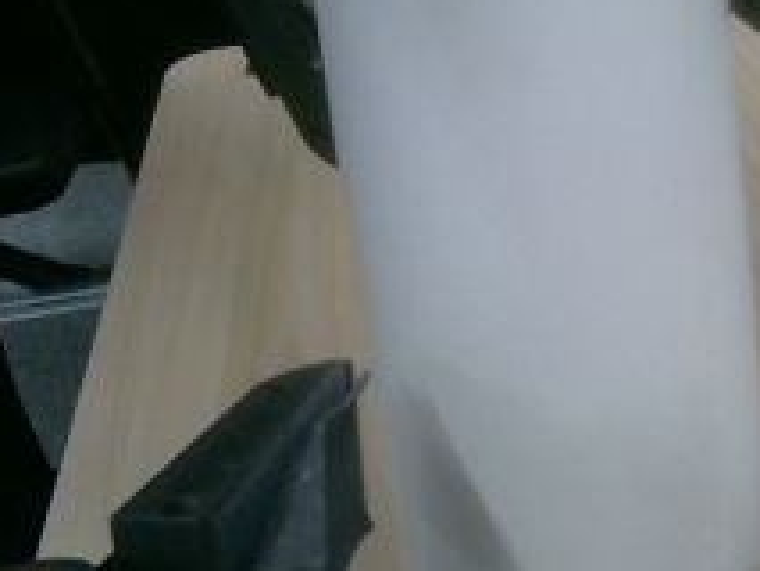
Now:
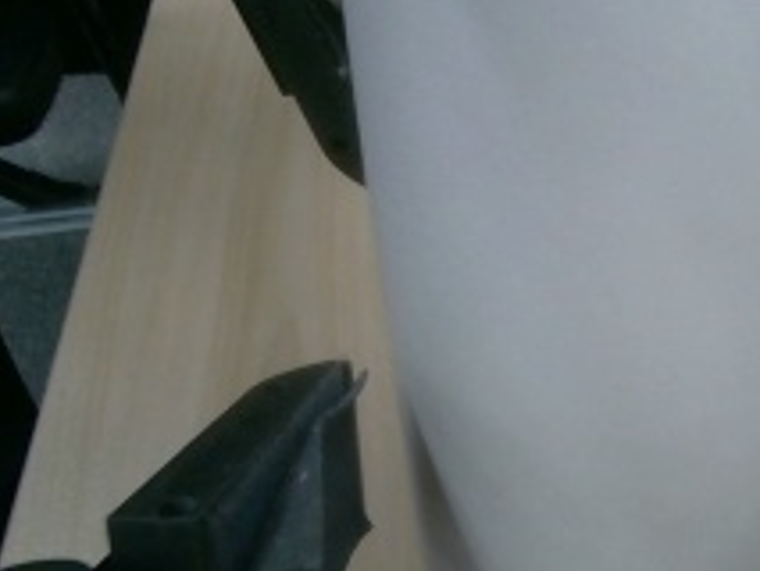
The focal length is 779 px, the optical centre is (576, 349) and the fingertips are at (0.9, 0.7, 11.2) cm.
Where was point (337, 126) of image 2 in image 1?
[313, 115]
